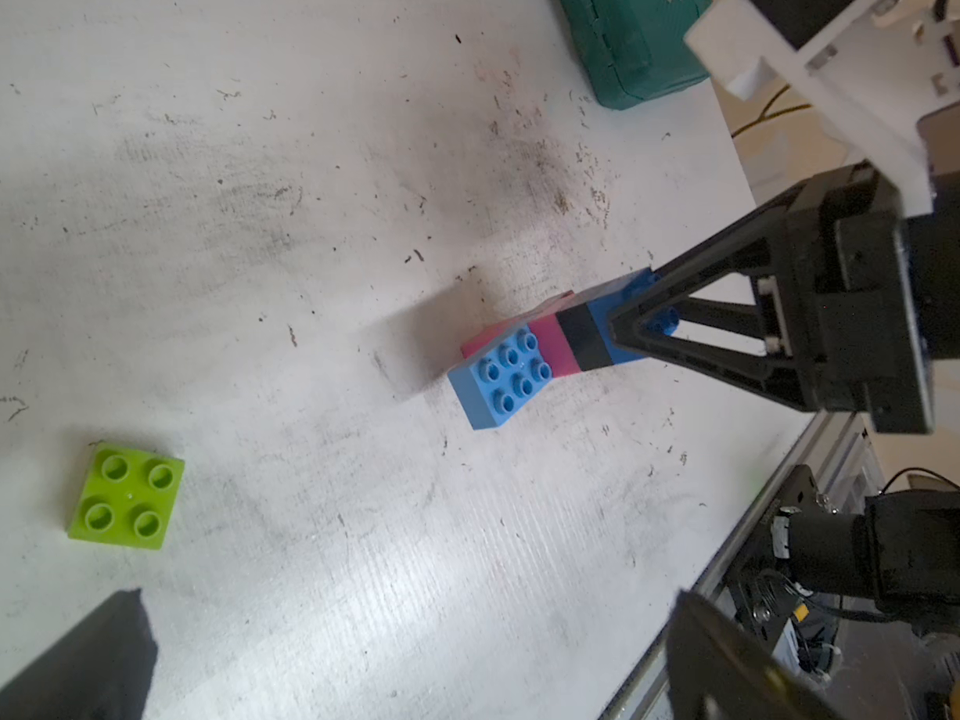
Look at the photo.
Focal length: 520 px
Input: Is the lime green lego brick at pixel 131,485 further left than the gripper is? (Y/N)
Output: Y
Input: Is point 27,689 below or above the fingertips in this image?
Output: In the image, point 27,689 is below the fingertips.
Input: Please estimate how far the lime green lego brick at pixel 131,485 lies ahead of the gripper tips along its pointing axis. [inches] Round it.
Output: 3 in more.
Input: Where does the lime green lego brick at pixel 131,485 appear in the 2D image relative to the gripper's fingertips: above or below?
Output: The lime green lego brick at pixel 131,485 appears above the gripper's fingertips in the 2D image.
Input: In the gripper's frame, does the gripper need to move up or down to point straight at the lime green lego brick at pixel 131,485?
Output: Move the gripper down.
